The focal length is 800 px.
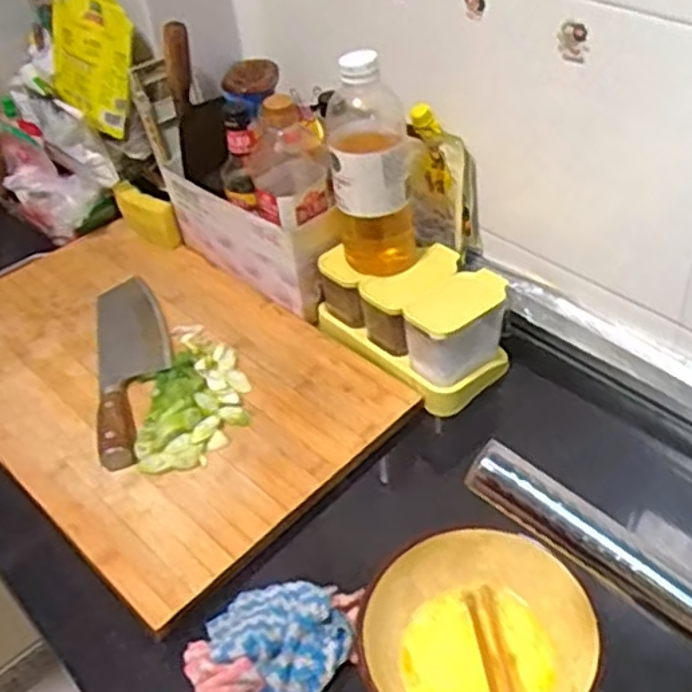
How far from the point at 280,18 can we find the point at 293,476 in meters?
0.56

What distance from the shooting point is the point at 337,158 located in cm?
76.8

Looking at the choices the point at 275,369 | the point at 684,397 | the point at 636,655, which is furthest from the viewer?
the point at 275,369

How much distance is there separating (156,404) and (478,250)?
0.38m

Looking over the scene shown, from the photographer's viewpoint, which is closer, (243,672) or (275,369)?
(243,672)

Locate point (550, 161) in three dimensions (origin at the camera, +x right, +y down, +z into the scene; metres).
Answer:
(0.235, -0.212, 0.897)

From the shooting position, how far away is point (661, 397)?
80.0cm

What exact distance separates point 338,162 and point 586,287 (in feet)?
0.98

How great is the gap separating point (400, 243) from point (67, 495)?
408 millimetres

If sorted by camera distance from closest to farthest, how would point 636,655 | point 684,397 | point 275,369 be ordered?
point 636,655 < point 684,397 < point 275,369

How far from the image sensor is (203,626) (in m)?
0.70

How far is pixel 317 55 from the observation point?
0.96 m

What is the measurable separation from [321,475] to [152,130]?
1.568ft

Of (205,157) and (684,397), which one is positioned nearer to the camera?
(684,397)

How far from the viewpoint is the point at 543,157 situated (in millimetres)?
892

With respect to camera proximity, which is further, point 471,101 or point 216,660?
point 471,101

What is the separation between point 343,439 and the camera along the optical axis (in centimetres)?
79.1

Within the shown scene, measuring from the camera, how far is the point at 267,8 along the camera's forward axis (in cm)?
95.4

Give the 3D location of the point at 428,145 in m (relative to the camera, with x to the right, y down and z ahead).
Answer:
(0.089, -0.217, 0.850)

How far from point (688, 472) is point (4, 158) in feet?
2.99

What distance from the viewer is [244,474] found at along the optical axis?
0.78m

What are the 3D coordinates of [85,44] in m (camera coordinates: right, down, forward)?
(-0.302, -0.349, 0.923)

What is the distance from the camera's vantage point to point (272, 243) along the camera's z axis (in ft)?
2.87
